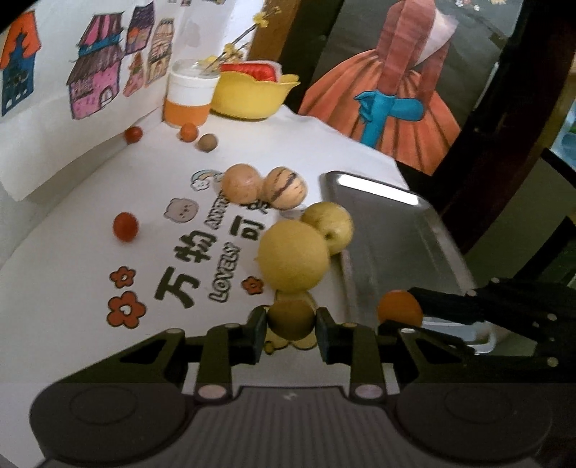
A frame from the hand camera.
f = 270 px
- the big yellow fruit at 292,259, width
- 5.6 centimetres
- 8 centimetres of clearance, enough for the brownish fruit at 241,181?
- yes
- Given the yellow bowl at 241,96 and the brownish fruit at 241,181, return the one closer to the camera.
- the brownish fruit
